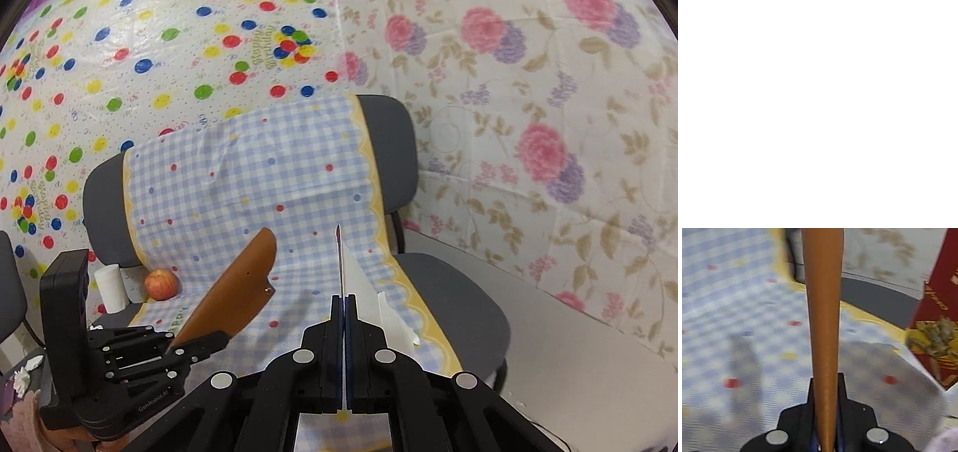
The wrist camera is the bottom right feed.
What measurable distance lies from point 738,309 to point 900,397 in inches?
11.52

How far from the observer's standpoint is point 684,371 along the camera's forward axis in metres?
0.284

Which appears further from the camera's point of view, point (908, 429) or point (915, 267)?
point (915, 267)

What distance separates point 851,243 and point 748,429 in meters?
0.532

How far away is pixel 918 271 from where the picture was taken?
59.7cm

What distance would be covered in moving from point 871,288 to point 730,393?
322 millimetres

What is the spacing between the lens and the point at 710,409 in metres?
0.243

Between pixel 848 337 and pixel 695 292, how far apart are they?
262mm

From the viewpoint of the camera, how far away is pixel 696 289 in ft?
1.328

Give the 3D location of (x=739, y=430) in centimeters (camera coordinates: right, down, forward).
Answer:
(-7.4, 8.4, 22.6)

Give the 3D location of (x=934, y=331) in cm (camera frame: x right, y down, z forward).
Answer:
(10.3, -0.6, 22.3)

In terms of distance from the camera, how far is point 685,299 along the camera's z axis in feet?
1.300

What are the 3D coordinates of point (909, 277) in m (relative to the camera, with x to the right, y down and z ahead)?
(0.221, -0.152, 0.616)

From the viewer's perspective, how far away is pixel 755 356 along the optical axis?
325mm

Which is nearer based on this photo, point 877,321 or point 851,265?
point 877,321

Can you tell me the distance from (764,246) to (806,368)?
0.273 meters

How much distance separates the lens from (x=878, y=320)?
0.395 m

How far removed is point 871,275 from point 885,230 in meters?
0.127

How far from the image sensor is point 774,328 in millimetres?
384

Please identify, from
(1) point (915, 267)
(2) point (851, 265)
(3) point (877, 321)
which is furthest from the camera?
(2) point (851, 265)

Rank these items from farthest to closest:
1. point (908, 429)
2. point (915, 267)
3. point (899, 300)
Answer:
point (915, 267) → point (899, 300) → point (908, 429)

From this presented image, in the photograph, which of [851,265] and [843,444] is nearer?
[843,444]

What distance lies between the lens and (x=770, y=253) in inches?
18.97
